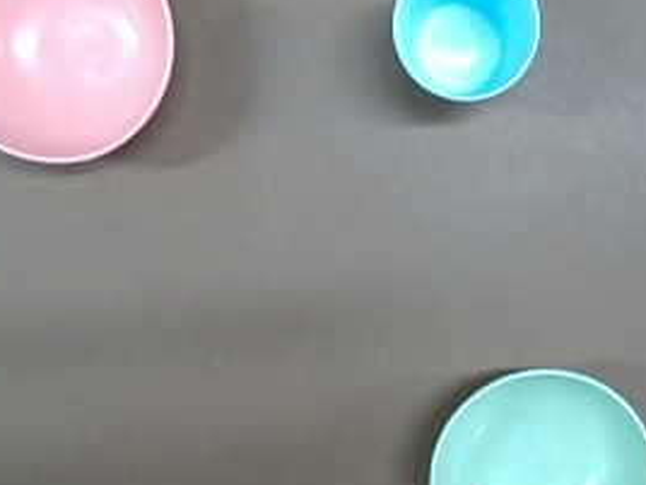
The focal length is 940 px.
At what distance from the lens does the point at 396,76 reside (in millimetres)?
576

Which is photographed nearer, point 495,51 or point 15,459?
point 495,51

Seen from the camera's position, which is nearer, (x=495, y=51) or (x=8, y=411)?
(x=495, y=51)

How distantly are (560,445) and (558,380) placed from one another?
0.154 feet

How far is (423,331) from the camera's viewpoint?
1.914ft

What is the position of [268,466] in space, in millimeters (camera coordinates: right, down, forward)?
(-34, 144, 596)

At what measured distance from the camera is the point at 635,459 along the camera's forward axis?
551 millimetres

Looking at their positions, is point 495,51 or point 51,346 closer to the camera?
point 495,51

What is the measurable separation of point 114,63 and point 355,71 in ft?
0.47

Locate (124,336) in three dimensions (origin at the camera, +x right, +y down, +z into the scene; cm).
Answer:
(-12.2, 6.0, 59.9)

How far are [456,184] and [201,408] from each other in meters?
0.21

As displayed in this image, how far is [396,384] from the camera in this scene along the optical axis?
23.10 inches

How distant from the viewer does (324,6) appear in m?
0.58

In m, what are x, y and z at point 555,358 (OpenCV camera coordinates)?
(0.148, 0.073, 0.577)

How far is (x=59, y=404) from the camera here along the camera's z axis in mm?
605

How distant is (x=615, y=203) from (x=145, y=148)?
0.953 feet

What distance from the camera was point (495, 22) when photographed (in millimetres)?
560

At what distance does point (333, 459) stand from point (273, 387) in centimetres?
6.0

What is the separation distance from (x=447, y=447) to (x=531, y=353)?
0.264 feet

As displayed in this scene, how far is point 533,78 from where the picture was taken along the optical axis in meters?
0.57

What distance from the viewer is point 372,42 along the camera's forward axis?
1.890 ft
